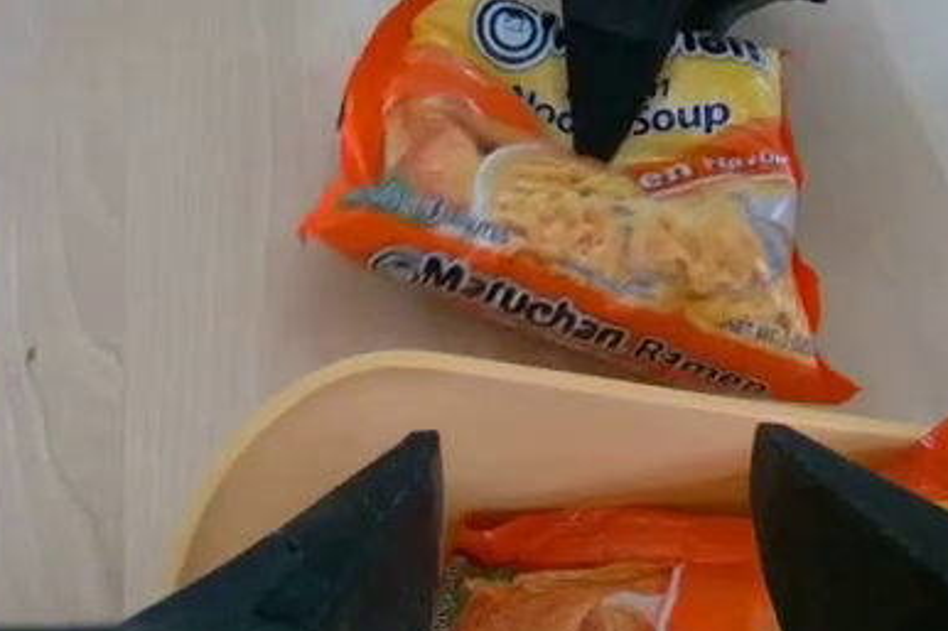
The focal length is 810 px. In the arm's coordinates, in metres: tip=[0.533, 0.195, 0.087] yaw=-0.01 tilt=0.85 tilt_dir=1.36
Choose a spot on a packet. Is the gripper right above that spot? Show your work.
Packet: at (627, 256)
Spot straight below the gripper: (505, 562)
Gap right in the image: about 0.030 m
Gap up in the image: about 0.076 m
Image right, in the arm's axes = (cos(yaw), sin(yaw)) = (cos(-0.01), sin(-0.01)) = (1.000, -0.010)
Image up, in the arm's axes = (-sin(yaw), cos(yaw)) = (0.010, 1.000)
Move = gap right * image right + gap up * image up = 0.030 * (1.000, -0.010) + 0.076 * (0.010, 1.000) = (0.031, 0.076) m
Target = tip + move = (0.533, 0.195) + (0.031, 0.076) = (0.564, 0.271) m
Length of the move = sqrt(0.031^2 + 0.076^2) = 0.082 m
Lined up (within 0.02 m)? 0.082 >= 0.02, so no
